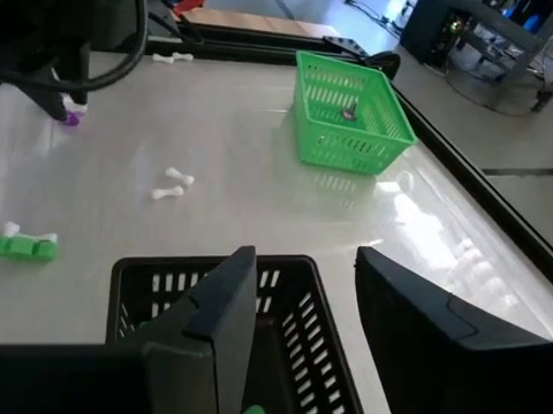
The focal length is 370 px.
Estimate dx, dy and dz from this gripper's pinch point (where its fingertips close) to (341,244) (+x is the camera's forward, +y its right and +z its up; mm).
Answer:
(208, 44, -14)

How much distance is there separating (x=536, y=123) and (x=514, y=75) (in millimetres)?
447

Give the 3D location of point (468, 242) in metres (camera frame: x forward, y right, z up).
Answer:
(0.363, 0.187, -0.034)

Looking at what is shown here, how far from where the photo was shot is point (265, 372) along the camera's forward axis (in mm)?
223

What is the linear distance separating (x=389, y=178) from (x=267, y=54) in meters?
0.251

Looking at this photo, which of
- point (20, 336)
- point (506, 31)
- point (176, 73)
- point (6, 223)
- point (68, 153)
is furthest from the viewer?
point (506, 31)

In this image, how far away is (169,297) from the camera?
0.704ft

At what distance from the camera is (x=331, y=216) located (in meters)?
0.339

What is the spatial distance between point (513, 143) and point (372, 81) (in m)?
2.635

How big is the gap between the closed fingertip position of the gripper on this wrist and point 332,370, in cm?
10.5

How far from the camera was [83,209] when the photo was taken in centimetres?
27.4

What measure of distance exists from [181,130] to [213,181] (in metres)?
0.076

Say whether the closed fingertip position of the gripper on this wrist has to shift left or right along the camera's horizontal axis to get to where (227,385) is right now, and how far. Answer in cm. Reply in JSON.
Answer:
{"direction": "left", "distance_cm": 2.0}

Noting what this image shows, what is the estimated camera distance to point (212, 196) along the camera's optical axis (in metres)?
0.317

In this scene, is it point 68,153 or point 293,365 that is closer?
point 293,365

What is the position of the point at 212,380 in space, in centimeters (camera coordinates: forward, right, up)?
(5.7, -1.0, -2.6)

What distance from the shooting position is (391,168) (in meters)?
0.420

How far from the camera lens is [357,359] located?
24.8 cm

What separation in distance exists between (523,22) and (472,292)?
3.274 metres

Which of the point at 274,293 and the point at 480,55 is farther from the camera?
the point at 480,55

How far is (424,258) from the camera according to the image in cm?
33.2

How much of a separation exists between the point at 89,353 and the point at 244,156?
336mm

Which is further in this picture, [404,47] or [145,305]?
[404,47]

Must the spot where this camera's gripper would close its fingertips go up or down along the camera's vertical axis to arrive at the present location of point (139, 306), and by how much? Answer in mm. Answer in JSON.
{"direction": "down", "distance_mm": 38}

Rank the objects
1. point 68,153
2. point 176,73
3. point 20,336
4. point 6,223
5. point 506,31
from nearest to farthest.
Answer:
point 20,336 → point 6,223 → point 68,153 → point 176,73 → point 506,31

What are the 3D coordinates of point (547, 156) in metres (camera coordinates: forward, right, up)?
(2.562, 1.883, 0.347)

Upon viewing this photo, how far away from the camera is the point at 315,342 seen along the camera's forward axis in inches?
8.14
